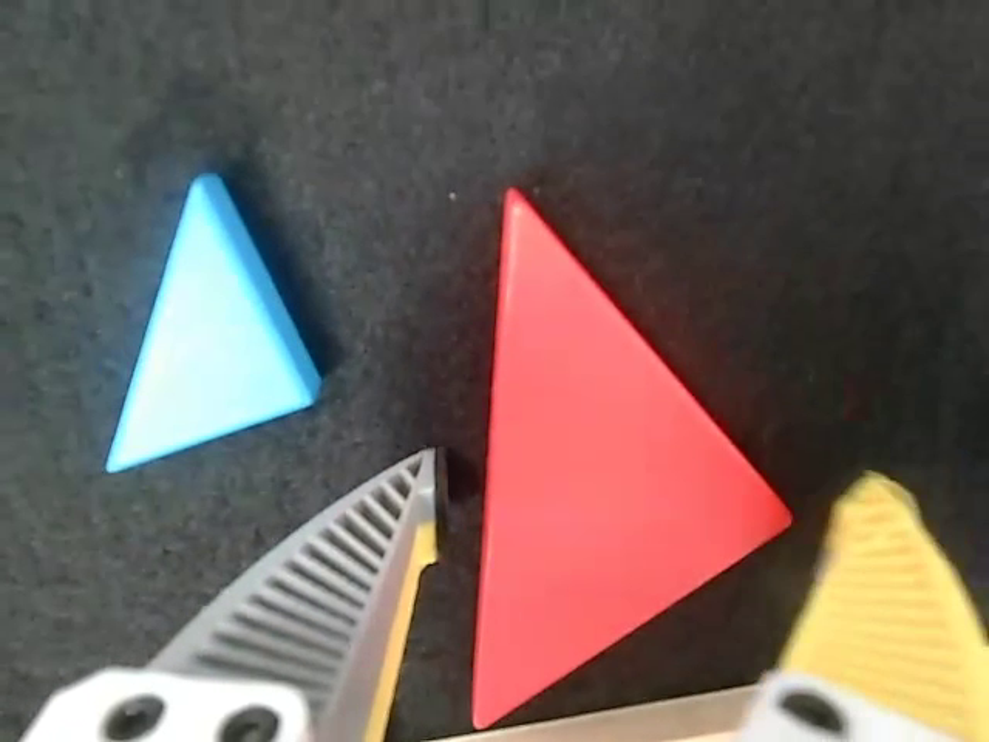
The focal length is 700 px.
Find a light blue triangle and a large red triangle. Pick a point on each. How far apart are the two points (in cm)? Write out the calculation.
Light blue triangle: at (207, 333), depth ~ 9.9 cm
Large red triangle: at (586, 464), depth ~ 10.7 cm
Gap in the image plane ~ 5.8 cm
Depth gap = 10.7 - 9.9 = 0.8 cm
Straight-line distance = sqrt(gap in the image plane**2 + depth gap**2) = sqrt(5.8**2 + 0.8**2) = 5.9 cm
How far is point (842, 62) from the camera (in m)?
0.09
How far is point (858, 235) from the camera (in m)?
0.10
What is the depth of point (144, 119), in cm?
9.6
